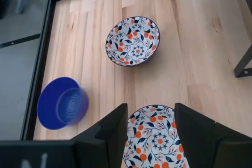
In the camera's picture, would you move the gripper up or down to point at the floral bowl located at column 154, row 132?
down

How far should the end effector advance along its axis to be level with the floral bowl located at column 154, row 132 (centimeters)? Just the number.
14.5

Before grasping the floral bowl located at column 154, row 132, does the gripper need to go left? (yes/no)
No

